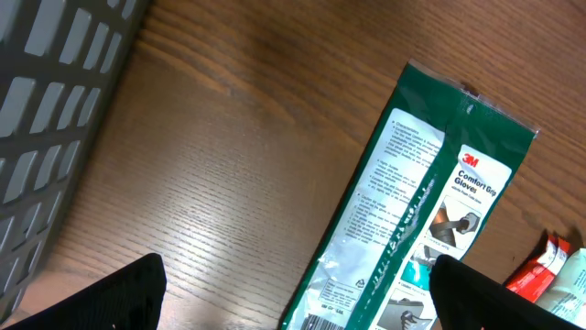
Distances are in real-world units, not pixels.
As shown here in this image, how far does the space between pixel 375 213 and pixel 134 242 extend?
0.21 m

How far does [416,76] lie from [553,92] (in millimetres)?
138

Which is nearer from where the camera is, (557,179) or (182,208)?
(182,208)

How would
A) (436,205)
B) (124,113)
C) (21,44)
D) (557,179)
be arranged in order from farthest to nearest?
(557,179)
(436,205)
(124,113)
(21,44)

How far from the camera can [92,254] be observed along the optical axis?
25.0 centimetres

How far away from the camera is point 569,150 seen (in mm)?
286

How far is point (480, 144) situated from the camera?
0.26 meters

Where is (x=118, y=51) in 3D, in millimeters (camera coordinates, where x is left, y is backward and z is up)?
(127, -211, 81)

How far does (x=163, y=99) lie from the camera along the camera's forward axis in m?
0.24

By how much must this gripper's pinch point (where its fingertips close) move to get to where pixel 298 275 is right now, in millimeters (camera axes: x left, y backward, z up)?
(-4, -177, -67)

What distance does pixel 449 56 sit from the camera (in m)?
0.26

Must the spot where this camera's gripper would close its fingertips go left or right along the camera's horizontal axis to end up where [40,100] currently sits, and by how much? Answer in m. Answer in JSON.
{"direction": "left", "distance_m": 0.118}

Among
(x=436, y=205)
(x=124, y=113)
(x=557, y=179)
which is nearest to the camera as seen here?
(x=124, y=113)

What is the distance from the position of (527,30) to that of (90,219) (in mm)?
416

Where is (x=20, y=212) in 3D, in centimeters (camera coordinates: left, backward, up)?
(15.0, -16.1, -2.5)

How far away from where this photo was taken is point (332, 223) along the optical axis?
263 millimetres

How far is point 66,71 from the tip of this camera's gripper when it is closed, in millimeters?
152

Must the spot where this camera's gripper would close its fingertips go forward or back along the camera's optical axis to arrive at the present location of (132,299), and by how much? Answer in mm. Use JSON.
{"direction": "back", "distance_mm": 17}

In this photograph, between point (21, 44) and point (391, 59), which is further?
point (391, 59)

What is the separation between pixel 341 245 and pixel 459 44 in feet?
0.67

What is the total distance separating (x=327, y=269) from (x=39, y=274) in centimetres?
24.3

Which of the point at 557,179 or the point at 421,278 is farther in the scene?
the point at 557,179

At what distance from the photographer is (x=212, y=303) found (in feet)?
0.88

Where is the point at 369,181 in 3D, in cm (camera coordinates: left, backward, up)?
(-6.4, -25.7, -1.3)

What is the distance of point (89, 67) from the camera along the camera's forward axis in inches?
6.87

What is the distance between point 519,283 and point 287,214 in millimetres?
241

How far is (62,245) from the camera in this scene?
0.25m
